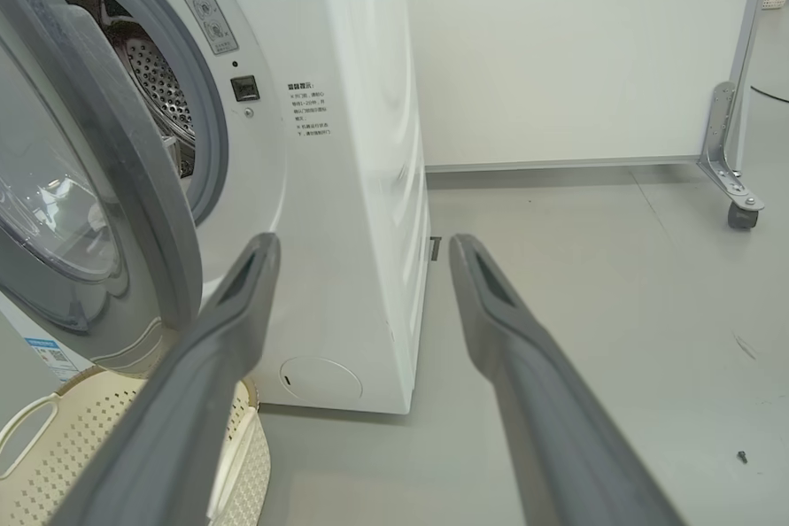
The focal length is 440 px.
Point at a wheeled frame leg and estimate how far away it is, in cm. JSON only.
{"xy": [746, 205], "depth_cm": 75.9}
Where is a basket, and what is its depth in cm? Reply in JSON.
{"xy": [14, 496], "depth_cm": 46.5}
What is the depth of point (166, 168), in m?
0.254
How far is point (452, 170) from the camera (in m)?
1.014
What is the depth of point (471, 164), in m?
0.992
